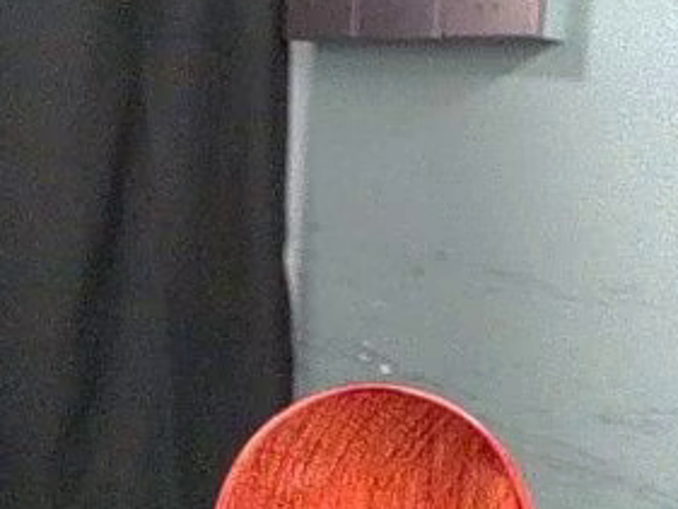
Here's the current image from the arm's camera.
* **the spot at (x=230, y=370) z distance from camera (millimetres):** 905
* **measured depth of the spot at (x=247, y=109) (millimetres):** 866
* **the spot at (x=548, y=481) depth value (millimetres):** 769
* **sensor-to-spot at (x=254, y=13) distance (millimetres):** 845
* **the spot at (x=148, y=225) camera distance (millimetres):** 857
